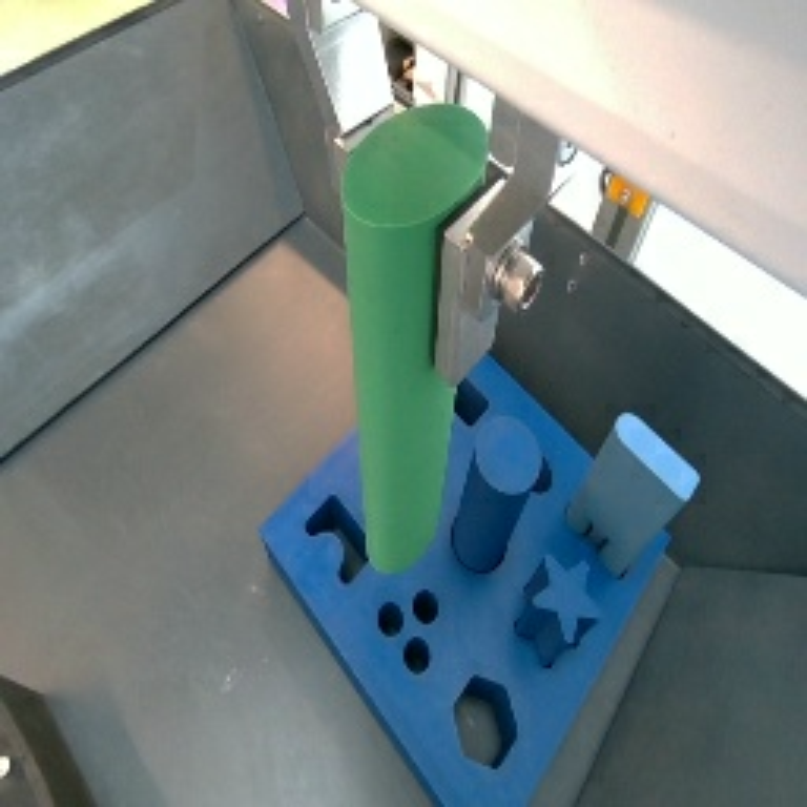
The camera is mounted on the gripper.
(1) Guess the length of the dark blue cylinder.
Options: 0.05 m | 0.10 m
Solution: 0.10 m
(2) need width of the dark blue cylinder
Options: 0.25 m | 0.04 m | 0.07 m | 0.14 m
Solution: 0.04 m
